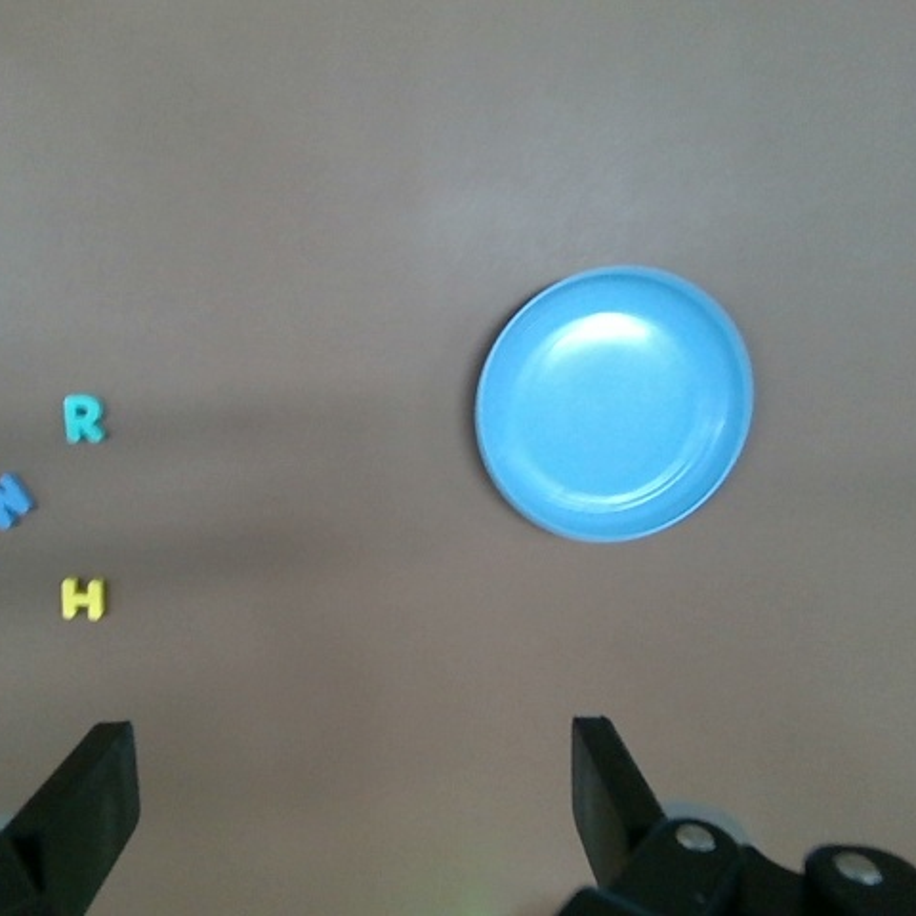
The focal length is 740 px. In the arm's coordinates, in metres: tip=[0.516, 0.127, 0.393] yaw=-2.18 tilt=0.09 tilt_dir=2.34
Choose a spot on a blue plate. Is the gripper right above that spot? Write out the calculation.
Blue plate: pixel (615, 403)
Going straight down, the gripper lands at: (394, 431)
Gap right in the image ≈ 0.164 m
Gap up in the image ≈ 0.020 m
Image right, in the arm's axes = (cos(yaw), sin(yaw)) = (cos(-2.18), sin(-2.18)) = (-0.572, -0.820)
Image up, in the arm's axes = (-sin(yaw), cos(yaw)) = (0.820, -0.572)
Move = gap right × image right + gap up × image up = 0.164 × (-0.572, -0.820) + 0.020 × (0.820, -0.572) = (-0.077, -0.146) m
Goal = tip + move = (0.516, 0.127) + (-0.077, -0.146) = (0.439, -0.019) m
Distance to move = √((-0.077)² + (-0.146)²) = 0.165 m
Lined up (within 0.02 m)? 0.165 ≥ 0.02, so no
